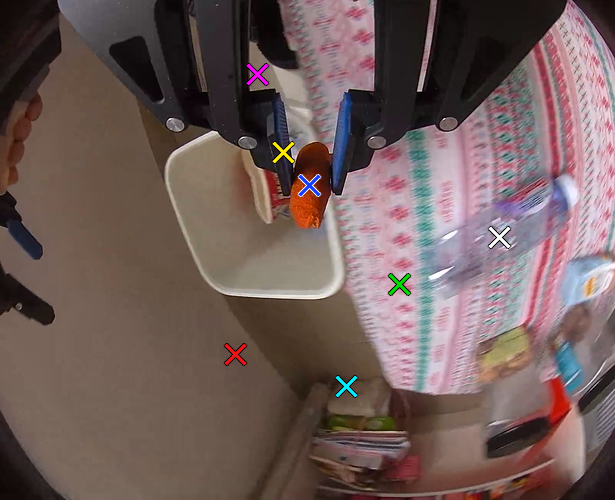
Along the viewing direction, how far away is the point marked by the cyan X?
77.6 centimetres
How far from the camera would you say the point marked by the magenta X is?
41.7 centimetres
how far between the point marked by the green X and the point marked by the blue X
19.4 centimetres
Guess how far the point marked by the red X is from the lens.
63.1 centimetres
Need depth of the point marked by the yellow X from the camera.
8.6 centimetres
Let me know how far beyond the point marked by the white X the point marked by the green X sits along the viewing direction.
6.4 centimetres
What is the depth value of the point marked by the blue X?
10.6 centimetres
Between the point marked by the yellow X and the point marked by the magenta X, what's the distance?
49.3 centimetres
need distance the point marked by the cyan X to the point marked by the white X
79.8 centimetres
